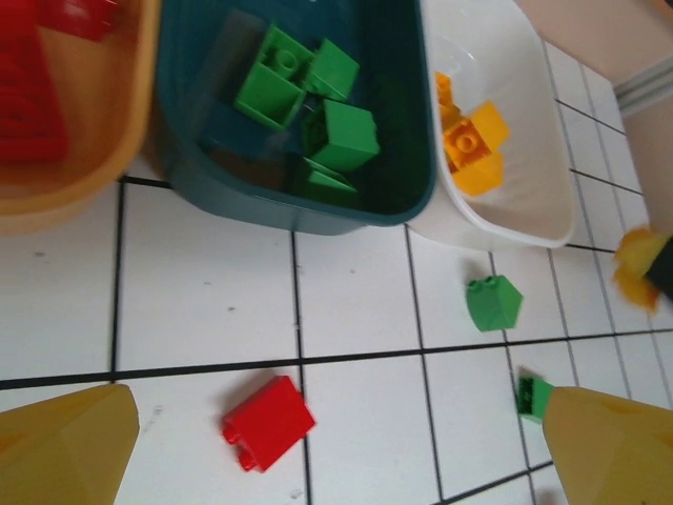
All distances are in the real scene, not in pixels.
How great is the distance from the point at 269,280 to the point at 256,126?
0.328 ft

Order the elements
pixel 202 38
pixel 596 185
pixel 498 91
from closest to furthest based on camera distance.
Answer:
pixel 202 38 → pixel 498 91 → pixel 596 185

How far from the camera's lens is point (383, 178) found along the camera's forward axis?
0.289 metres

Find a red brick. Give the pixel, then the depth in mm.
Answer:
(268, 422), 212 mm

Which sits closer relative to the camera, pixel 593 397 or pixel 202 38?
pixel 593 397

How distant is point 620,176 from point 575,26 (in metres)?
0.215

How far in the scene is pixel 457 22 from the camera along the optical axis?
0.394 meters

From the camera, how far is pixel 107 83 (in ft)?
0.722

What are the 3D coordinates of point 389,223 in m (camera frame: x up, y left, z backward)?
(0.017, -0.030, -0.224)

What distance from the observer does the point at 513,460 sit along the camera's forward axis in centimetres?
32.4

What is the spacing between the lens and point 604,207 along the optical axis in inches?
20.97

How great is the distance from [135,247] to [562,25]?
0.600 m

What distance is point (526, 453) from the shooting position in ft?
1.095

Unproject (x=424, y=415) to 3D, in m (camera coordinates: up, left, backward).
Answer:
(-0.111, -0.062, -0.287)

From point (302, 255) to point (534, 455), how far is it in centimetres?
25.8

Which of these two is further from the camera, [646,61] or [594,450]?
[646,61]

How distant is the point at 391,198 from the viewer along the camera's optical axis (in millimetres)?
272

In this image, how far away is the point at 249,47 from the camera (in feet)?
0.921
